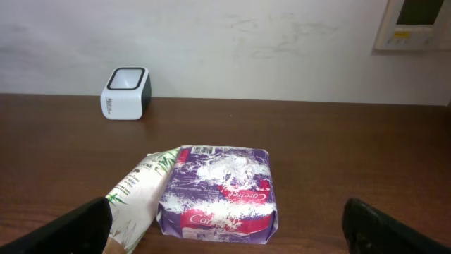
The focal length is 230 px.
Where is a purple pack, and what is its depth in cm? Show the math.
Pixel: (216, 205)
Opposite edges: (164, 191), (274, 196)
Span in the image = sqrt((274 - 164)^2 + (196 - 191)^2) = 110 px
Real span: about 12.1 cm
Depth = focal length * real span / span in the image = 230 * 12.1 / 110 = 25.3 cm
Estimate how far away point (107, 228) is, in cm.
9.4
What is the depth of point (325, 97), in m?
0.619
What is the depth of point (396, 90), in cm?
59.8
